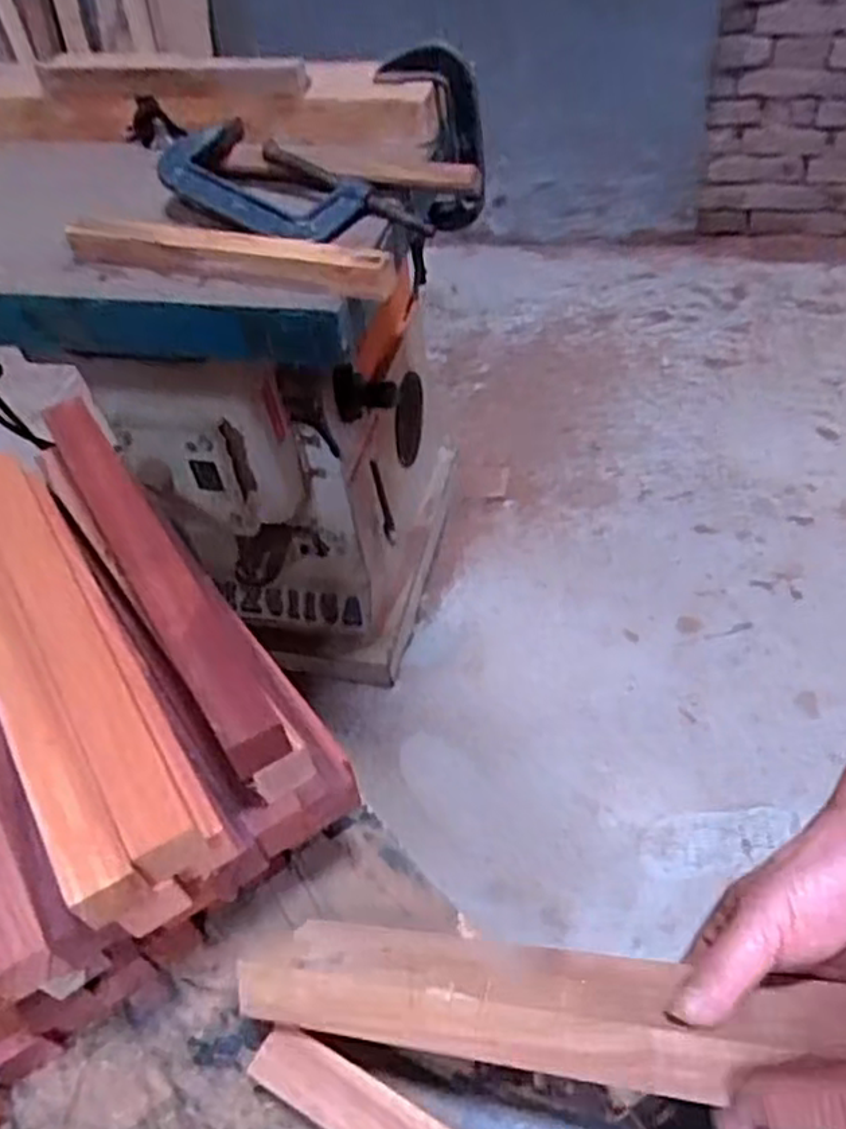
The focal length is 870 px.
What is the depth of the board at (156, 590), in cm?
50.9
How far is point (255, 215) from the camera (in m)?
0.827
